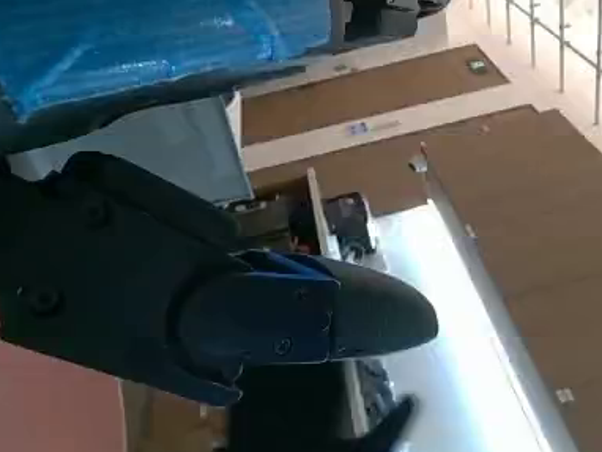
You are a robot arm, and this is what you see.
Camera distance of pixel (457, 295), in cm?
300.4 cm

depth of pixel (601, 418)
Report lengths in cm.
218.1 cm

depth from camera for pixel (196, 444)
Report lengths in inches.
98.1 in

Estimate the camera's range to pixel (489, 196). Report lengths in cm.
322.1 cm

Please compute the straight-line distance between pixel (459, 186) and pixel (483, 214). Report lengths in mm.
268 mm

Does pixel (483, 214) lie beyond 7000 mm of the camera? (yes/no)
no

